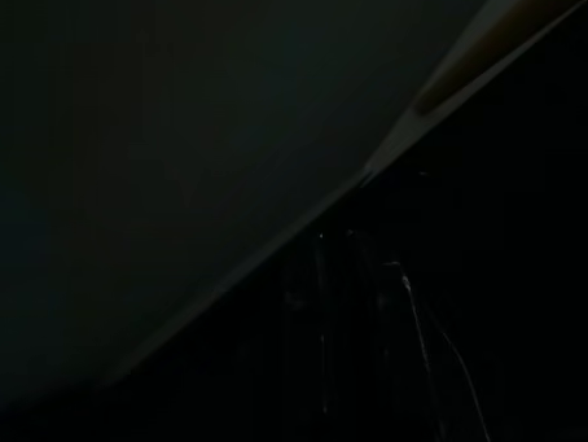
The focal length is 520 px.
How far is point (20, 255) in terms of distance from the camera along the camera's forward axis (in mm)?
127

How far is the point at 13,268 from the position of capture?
0.427 ft

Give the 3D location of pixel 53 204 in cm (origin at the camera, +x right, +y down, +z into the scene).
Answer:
(-5.4, -0.4, 11.8)

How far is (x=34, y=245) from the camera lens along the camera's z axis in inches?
5.02

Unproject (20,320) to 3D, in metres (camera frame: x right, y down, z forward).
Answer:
(-0.082, 0.030, 0.157)

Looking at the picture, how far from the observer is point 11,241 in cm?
11.9

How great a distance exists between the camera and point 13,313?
0.494ft

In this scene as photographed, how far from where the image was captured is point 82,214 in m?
0.132

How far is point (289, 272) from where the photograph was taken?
83 millimetres

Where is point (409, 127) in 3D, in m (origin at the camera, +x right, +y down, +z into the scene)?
(0.191, -0.153, 0.845)

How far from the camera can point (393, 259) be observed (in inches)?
3.39

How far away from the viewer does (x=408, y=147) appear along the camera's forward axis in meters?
0.851
